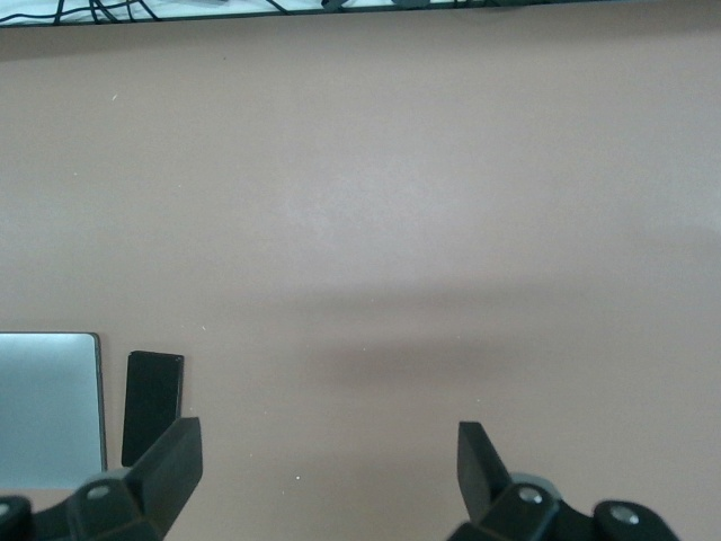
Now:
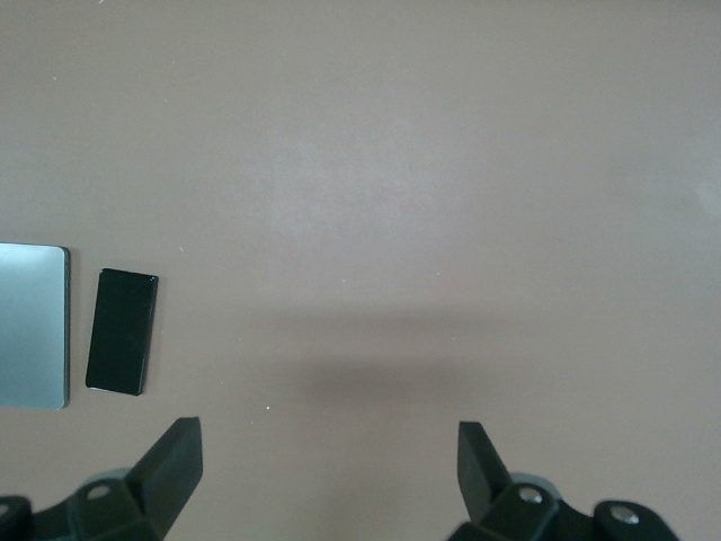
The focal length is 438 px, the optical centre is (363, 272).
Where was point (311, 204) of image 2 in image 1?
[327, 277]
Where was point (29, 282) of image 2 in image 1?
[63, 368]
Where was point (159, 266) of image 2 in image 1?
[184, 346]
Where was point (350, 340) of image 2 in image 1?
[374, 408]
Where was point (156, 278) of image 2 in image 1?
[181, 358]
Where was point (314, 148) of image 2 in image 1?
[326, 222]
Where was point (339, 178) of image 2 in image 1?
[353, 250]
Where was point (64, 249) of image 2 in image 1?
[94, 335]
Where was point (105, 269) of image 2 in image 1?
[133, 352]
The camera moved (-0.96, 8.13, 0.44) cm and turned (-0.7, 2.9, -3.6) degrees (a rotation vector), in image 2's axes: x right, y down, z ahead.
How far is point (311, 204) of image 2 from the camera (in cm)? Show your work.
Same point in image 1: (327, 277)
Lens distortion: small
Corrected for the turn = (327, 277) rotated by (0.7, -2.9, 3.6) degrees = (305, 269)
Parallax in y = 269 - 204 = 65 px
Pixels from centre = 269 - 272 = -3 px
Depth = (focal length * move down - pixels from centre * move ahead) / parallax = (438 * 8.13 - (-3) * 0.44) / 65 = (3560.94 - (-1.32)) / 65 = 3562.26 / 65 = 54.8 cm
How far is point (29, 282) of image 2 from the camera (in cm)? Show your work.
Same point in image 1: (63, 368)
Lens distortion: small
Corrected for the turn = (63, 368) rotated by (0.7, -2.9, 3.6) degrees = (24, 346)
Parallax in y = 346 - 282 = 64 px
Pixels from centre = 346 - 272 = 74 px
Depth = (focal length * move down - pixels from centre * move ahead) / parallax = (438 * 8.13 - 74 * 0.44) / 64 = (3560.94 - 32.56) / 64 = 3528.38 / 64 = 55.1 cm
